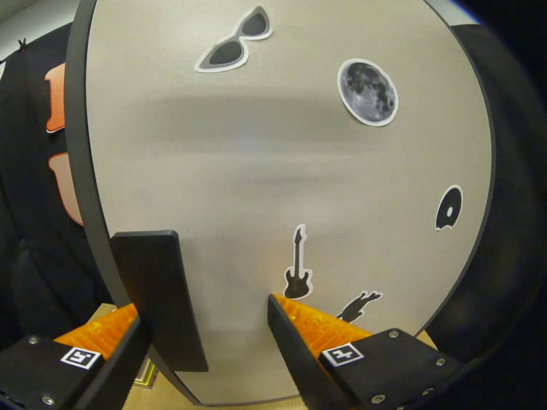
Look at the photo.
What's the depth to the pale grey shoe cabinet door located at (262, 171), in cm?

Approximately 11.7 cm.

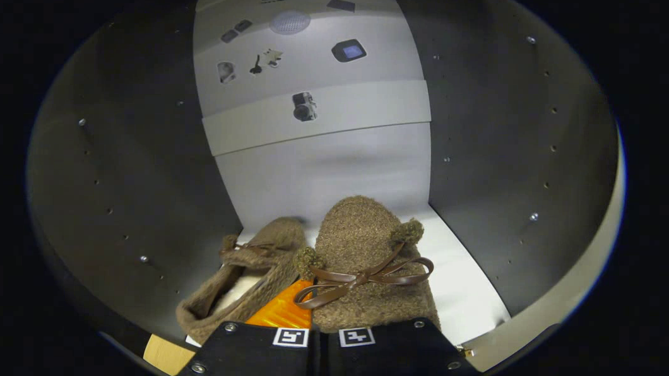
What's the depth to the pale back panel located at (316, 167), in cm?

Approximately 29.0 cm.

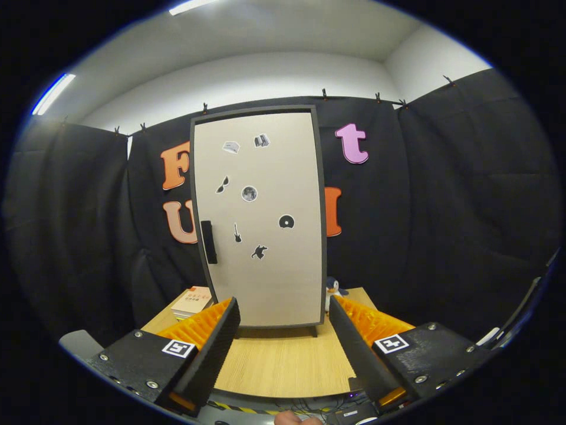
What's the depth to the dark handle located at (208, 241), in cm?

Approximately 53.1 cm.

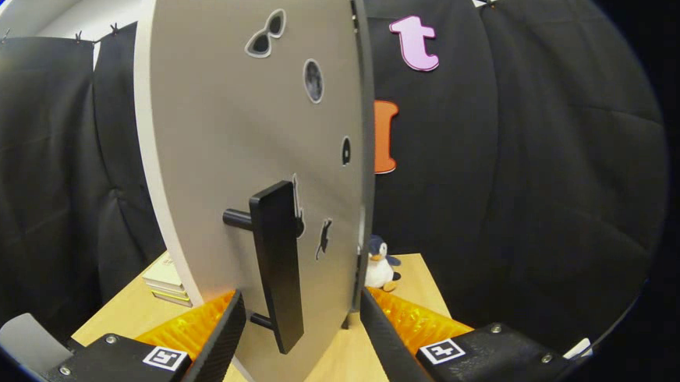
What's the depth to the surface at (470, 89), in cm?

Approximately 80.1 cm.

